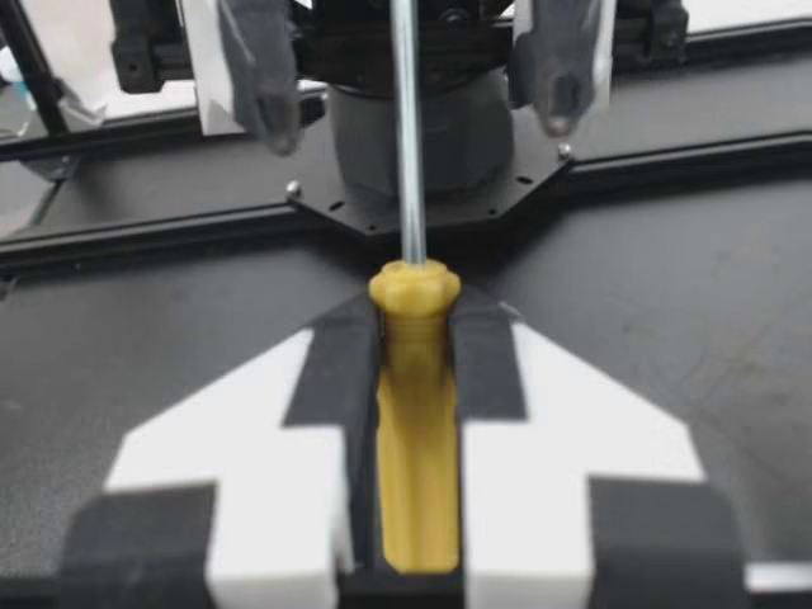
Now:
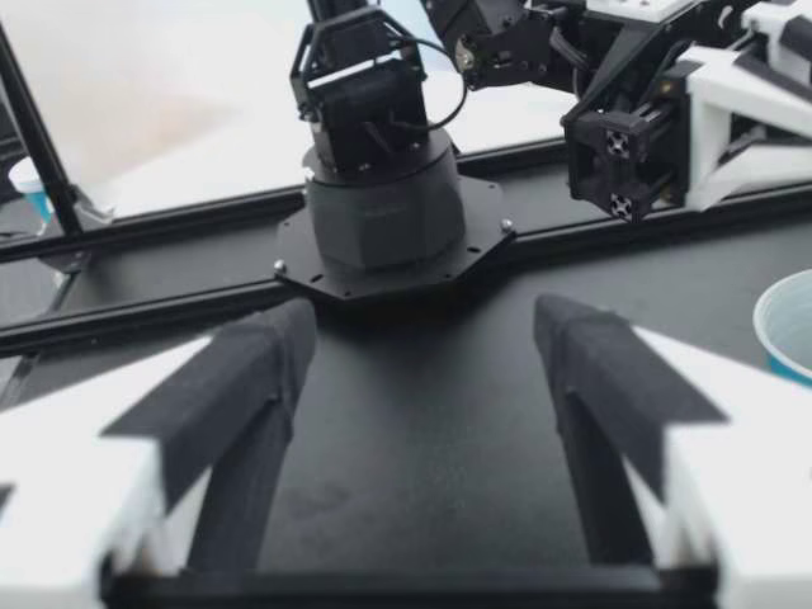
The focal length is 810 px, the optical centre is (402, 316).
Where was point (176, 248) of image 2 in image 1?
[176, 157]
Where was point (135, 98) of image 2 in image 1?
out of view
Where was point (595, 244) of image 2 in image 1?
[666, 178]
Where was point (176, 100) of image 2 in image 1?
out of view
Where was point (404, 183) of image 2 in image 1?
[446, 97]
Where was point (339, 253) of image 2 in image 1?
[364, 176]
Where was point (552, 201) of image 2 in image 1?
[613, 121]
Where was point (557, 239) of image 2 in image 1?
[621, 170]
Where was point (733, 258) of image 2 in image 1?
out of view
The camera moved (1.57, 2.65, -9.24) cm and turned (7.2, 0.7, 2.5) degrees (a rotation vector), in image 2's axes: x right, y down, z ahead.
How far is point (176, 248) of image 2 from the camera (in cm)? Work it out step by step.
Same point in image 1: (176, 157)
Lens distortion: small
Without the rotation = (176, 157) rotated by (-7.2, -0.7, -2.5) degrees = (164, 270)
Shift in y = 270 - 248 = 22 px
Pixels from centre = 270 - 316 = -46 px
Depth = (focal length * move down - pixels from centre * move ahead) / shift = (810 * 2.65 - (-46) * (-9.24)) / 22 = (2146.5 - 425.04) / 22 = 1721.46 / 22 = 78.2 cm
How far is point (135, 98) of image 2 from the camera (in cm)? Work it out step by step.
Same point in image 1: out of view, so can't triangulate
Estimated depth ~ 78.0 cm
